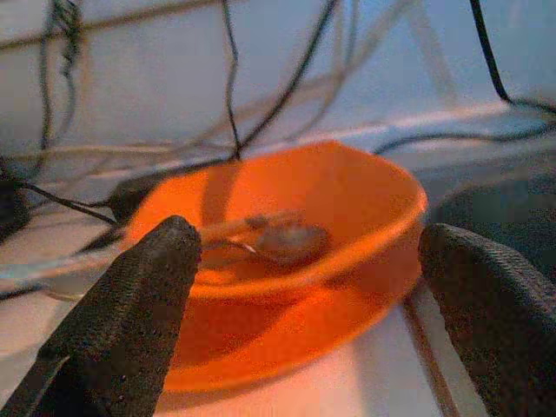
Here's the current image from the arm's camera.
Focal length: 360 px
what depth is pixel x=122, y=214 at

0.401 m

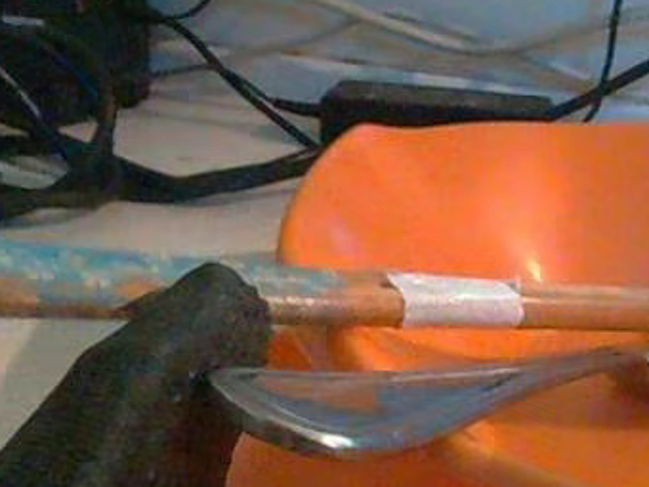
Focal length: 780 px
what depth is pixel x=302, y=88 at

0.510 m

